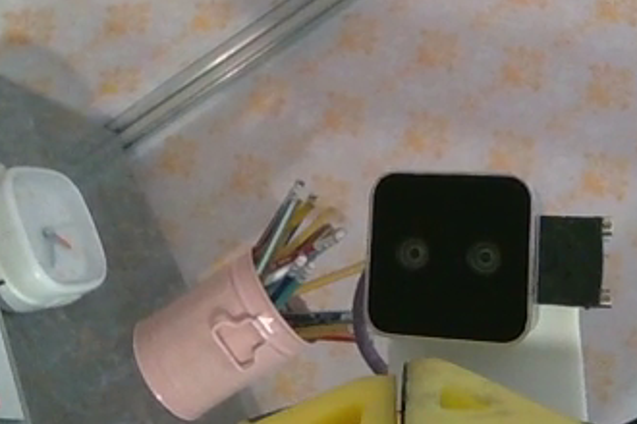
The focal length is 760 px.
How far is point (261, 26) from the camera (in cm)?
85.6
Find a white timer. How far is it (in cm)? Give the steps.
Location: (27, 224)
Edge pixels: (5, 166), (56, 305)
Size in pixels = sqrt((56 - 5)^2 + (305 - 166)^2) = 148 px
Real size: about 9.5 cm
Distance from the camera = focal length * real size / size in pixels = 760 * 9.5 / 148 = 48.8 cm
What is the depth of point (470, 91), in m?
0.81
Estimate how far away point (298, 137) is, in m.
0.84
